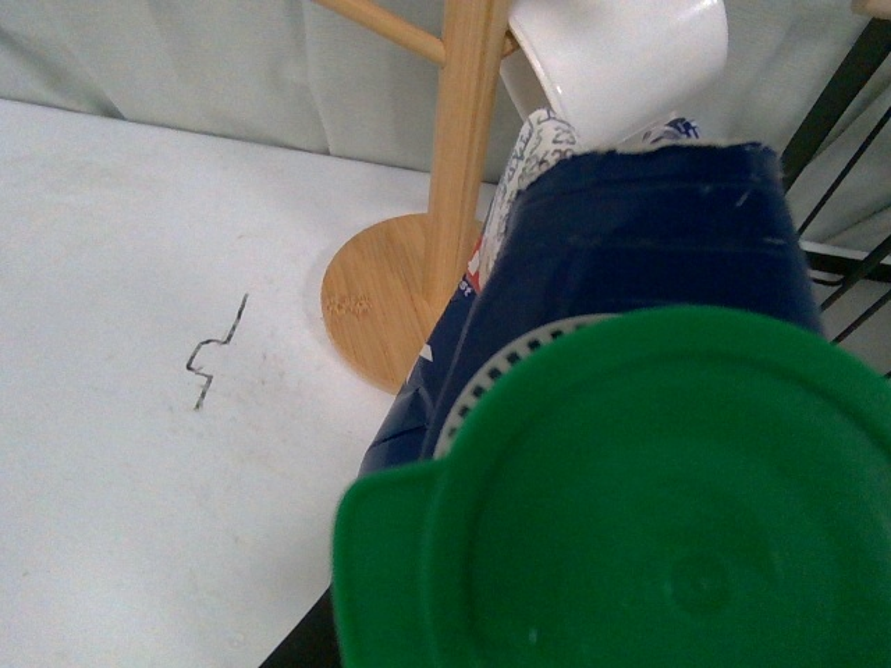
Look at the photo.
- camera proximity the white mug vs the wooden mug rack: the white mug
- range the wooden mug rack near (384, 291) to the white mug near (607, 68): 6 inches
